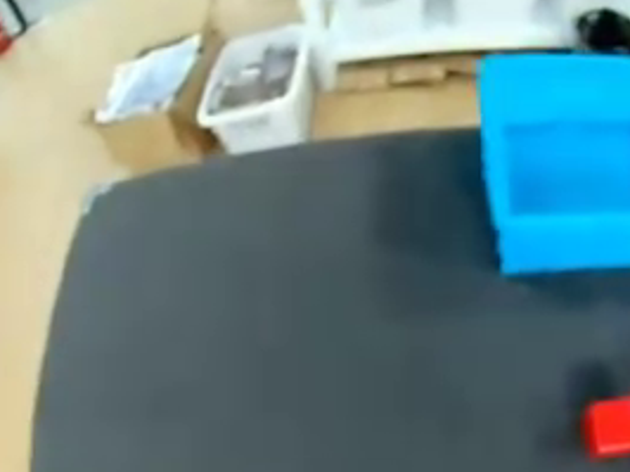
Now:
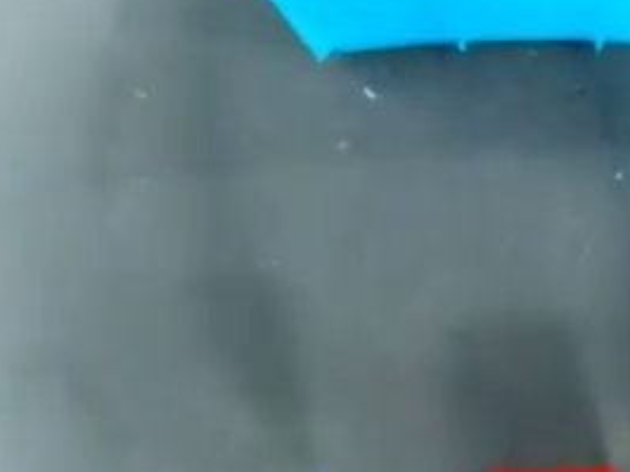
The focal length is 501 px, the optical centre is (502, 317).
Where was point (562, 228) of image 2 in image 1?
[599, 331]
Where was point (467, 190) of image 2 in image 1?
[567, 321]
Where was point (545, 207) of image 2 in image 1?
[592, 325]
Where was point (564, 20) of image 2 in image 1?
[592, 262]
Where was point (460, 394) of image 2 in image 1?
[573, 385]
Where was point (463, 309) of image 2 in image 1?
[571, 358]
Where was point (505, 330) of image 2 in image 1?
[585, 364]
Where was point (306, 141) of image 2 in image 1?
[507, 305]
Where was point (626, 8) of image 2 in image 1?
[612, 256]
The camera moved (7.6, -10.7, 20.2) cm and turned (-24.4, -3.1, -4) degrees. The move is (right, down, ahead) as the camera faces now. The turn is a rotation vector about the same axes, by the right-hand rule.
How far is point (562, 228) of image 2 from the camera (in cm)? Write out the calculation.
Match in image 1: (599, 331)
Lens distortion: small
Corrected for the turn = (599, 331) rotated by (24.4, 3.1, 4) degrees = (644, 114)
Shift in y = 114 - 228 = -114 px
Pixels from centre = 114 - 317 = -203 px
Depth = (focal length × move down - pixels from centre × move ahead) / shift = (501 × (-10.7) - (-203) × 20.2) / (-114) = (-5360.7 - (-4100.6)) / (-114) = -1260.1 / (-114) = 11.1 cm
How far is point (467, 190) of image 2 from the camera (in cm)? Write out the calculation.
Match in image 1: (567, 321)
Lens distortion: small
Corrected for the turn = (567, 321) rotated by (24.4, 3.1, 4) degrees = (610, 100)
Shift in x = 610 - 467 = 143 px
Pixels from centre = 610 - 502 = 108 px
Depth = (focal length × move right - pixels from centre × move ahead) / shift = (501 × 7.6 - 108 × 20.2) / 143 = (3807.6 - 2181.6) / 143 = 1626 / 143 = 11.4 cm
